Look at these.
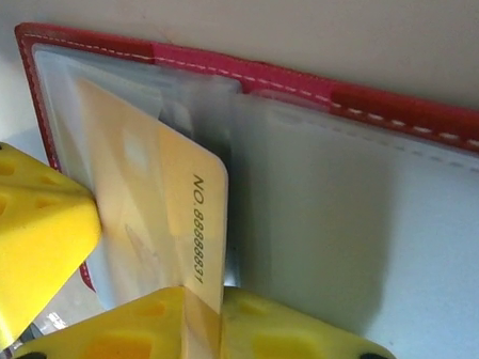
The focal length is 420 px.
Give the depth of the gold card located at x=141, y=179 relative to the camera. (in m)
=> 0.091 m
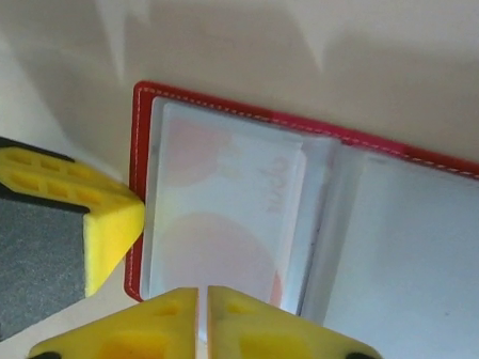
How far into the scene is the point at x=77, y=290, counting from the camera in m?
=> 0.148 m
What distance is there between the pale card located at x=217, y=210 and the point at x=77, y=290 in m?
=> 0.058 m
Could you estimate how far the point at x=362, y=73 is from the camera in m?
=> 0.126 m
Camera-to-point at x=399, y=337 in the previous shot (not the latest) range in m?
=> 0.072 m
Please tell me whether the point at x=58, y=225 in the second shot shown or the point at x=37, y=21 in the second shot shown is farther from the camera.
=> the point at x=37, y=21 in the second shot shown
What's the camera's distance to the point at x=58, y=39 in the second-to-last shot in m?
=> 0.103 m
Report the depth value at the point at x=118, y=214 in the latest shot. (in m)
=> 0.154 m
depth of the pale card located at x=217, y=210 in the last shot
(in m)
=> 0.151 m
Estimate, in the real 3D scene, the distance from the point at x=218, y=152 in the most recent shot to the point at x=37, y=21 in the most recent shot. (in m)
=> 0.119 m
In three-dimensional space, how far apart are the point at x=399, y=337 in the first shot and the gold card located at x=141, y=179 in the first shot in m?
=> 0.057 m
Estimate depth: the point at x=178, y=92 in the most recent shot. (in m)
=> 0.157 m
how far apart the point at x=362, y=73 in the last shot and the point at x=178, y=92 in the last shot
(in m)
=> 0.067 m
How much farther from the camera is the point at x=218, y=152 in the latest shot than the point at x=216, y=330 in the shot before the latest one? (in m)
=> 0.059 m
